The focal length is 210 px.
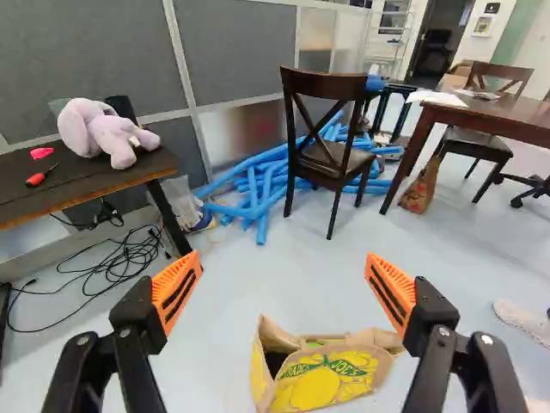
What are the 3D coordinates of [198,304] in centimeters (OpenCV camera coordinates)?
(-42.2, 44.5, 101.7)

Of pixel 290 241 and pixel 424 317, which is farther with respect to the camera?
pixel 290 241

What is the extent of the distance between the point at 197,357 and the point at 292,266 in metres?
0.612

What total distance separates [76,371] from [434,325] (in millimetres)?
173

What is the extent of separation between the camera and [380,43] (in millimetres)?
5995

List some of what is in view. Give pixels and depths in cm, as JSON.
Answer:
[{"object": "plush toy", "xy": [106, 133], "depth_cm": 68.4}, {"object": "yellow-printed paper bag", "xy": [319, 378], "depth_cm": 67.1}, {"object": "blue foam tubes", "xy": [259, 185], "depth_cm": 157.2}]

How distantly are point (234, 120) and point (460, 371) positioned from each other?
164.4 centimetres

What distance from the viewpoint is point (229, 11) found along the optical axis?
112.9cm

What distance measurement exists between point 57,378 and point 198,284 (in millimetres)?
1114

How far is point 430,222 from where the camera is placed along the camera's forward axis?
4.889ft

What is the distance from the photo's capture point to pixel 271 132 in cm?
175.6

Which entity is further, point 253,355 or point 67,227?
point 67,227

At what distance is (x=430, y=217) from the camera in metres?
1.534

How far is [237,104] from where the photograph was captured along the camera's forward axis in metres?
1.441

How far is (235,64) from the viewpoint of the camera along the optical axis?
131.8cm

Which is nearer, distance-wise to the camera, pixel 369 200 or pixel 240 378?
pixel 240 378

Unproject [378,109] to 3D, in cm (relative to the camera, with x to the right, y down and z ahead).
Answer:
(102.7, -112.5, 219.9)

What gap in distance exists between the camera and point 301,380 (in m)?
0.654
